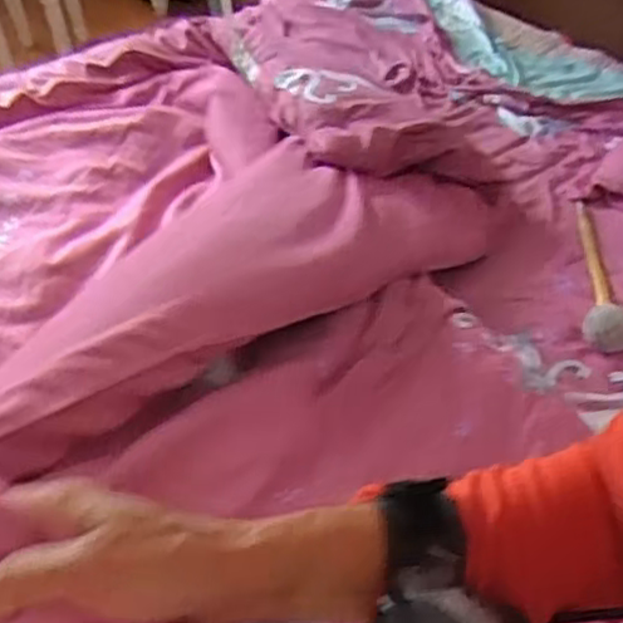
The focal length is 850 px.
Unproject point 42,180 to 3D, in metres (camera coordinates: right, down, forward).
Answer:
(-0.511, -0.249, 1.651)

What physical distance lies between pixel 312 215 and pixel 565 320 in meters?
0.44

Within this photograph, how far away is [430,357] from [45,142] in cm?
104.2

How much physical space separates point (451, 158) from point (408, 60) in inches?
26.83

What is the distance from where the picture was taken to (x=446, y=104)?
1.97 metres

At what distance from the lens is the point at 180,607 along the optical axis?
0.34 m

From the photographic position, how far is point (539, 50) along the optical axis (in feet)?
7.30

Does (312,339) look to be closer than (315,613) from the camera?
No

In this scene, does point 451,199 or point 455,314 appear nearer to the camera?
point 455,314

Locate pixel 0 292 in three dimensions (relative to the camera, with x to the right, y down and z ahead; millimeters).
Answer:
(-488, -30, 1362)

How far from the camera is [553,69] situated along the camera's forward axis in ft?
6.91

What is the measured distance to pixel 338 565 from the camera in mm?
372

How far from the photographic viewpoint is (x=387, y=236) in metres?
1.33

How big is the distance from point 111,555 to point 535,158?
5.121ft

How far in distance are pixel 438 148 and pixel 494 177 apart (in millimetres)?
121

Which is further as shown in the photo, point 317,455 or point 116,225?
point 116,225

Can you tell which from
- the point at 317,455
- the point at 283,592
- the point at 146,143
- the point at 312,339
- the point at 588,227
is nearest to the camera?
the point at 283,592

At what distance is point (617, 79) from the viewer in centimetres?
202.8

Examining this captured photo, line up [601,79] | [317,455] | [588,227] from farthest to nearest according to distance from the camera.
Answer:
[601,79], [588,227], [317,455]

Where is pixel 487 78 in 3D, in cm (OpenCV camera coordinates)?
(43.1, -56.8, 208.1)

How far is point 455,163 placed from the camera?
1571 millimetres

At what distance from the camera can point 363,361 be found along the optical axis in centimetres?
105.2

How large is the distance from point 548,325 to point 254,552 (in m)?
1.03
